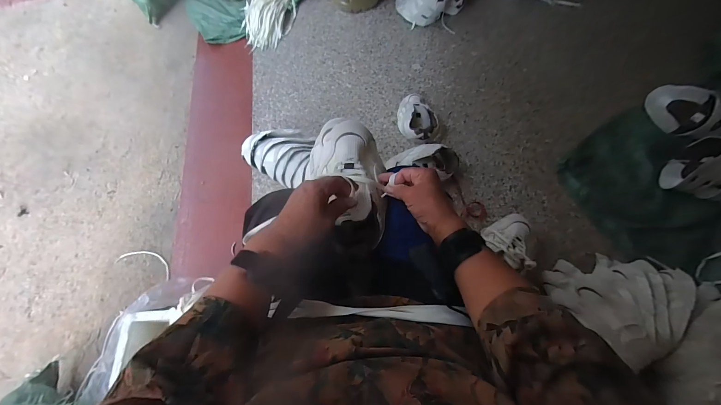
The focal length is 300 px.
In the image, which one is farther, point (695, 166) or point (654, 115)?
point (654, 115)

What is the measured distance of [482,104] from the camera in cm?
114.7

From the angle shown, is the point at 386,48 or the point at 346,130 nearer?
the point at 346,130

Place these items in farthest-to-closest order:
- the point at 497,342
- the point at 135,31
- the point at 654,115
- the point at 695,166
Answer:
the point at 135,31, the point at 654,115, the point at 695,166, the point at 497,342

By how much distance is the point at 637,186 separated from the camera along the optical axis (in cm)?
105.5

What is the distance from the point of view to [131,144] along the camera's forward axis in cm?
108.2

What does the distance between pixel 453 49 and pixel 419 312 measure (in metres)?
1.19

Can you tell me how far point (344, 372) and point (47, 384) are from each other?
965 millimetres

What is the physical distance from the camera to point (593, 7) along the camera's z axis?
5.151 feet

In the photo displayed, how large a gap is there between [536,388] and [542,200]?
34.20 inches

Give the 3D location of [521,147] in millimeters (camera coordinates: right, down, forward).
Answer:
(564, -192, 1068)

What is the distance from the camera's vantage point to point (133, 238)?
37.00 inches

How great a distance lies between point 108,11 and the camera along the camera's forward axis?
4.588 feet

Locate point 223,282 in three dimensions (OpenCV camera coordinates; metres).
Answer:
(-0.150, 0.087, 0.333)

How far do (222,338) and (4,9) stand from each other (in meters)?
2.23

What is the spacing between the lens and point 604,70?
1313mm

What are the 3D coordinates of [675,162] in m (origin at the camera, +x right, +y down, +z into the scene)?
(1.074, -0.136, 1.039)

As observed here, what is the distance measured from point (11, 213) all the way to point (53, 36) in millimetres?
876

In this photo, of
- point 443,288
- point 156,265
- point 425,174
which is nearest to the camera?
point 443,288

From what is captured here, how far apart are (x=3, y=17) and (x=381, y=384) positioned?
7.626ft

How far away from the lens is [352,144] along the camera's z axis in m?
0.51

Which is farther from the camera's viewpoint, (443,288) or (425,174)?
(425,174)

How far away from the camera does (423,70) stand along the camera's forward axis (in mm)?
1209
